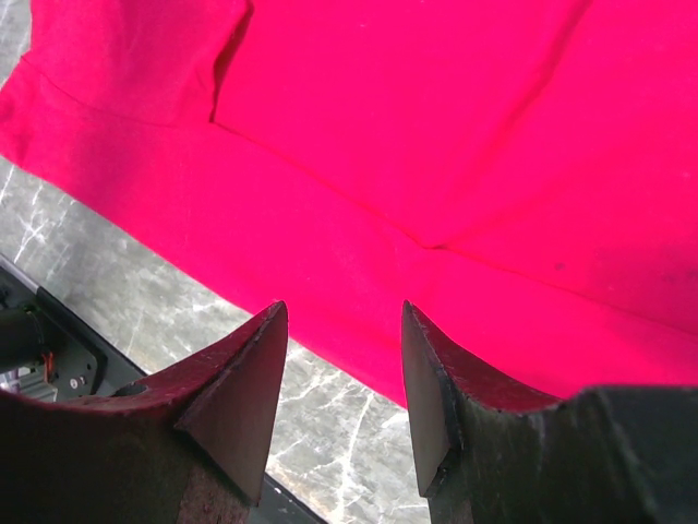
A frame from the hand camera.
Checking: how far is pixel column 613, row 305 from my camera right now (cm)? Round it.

Approx. 23cm.

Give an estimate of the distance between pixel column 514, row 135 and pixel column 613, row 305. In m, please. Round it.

Approx. 0.11m.

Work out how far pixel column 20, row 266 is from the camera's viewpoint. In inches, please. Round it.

Approx. 18in.

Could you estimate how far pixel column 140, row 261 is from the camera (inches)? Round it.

Approx. 15in.

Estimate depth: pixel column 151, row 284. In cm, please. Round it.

Approx. 38cm.

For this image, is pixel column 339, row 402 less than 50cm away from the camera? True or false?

True.

